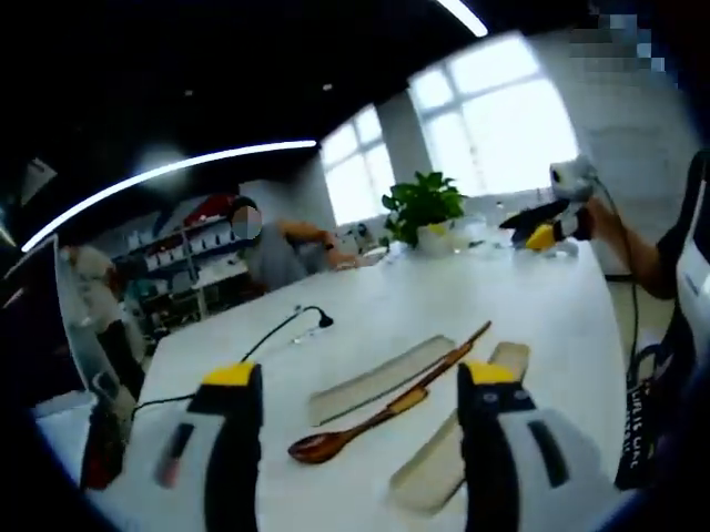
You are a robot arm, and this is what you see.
> Is it point (174, 275) or the wooden spoon at (383, 415) that's closer to the camera?
1. the wooden spoon at (383, 415) 2. point (174, 275)
1
> How far away does the white worktop at (444, 299) sit from the point where this was shot?
1. 137.6 centimeters 2. 31.0 centimeters 3. 50.9 centimeters 4. 83.7 centimeters
3
> Which one is closer up, point (422, 388) or point (364, 238)?
1. point (364, 238) 2. point (422, 388)
2
> Any idea how far the white worktop at (444, 299) is from the wooden spoon at (383, 415)?
1. 34.0 centimeters 2. 153.0 centimeters 3. 324.6 centimeters 4. 72.2 centimeters
1
> Tell me which of point (181, 344) and point (304, 152) sits nearer to the lens.
1. point (304, 152) 2. point (181, 344)
2
> In this picture, how far from the camera is point (388, 436)?
1. 38.2 centimeters 2. 19.9 centimeters
2
